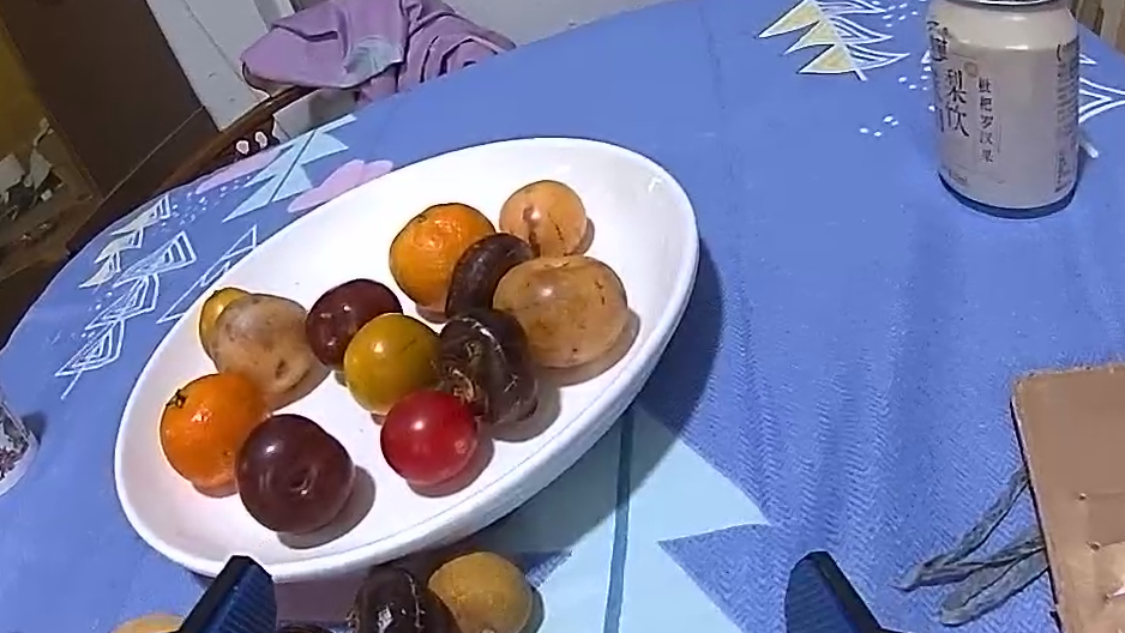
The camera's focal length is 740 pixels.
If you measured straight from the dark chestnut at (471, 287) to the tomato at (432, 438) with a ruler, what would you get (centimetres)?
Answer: Best guess: 6.3 cm.
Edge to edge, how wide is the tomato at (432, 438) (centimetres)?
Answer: Best guess: 3.0 cm.
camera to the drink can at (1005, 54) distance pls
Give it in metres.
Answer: I'd say 0.210 m.
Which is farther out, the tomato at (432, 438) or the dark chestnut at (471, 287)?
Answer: My answer is the dark chestnut.
